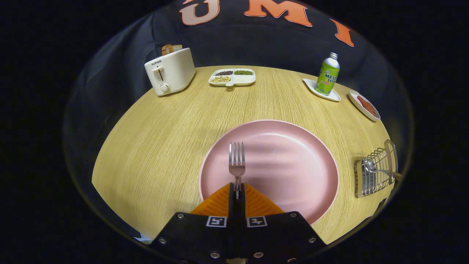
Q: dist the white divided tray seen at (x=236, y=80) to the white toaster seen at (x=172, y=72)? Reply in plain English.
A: About 207 millimetres.
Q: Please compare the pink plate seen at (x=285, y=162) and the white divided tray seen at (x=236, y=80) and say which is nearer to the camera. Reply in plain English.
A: The pink plate is closer.
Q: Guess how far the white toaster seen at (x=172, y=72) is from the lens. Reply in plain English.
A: Roughly 268 millimetres from the viewpoint.
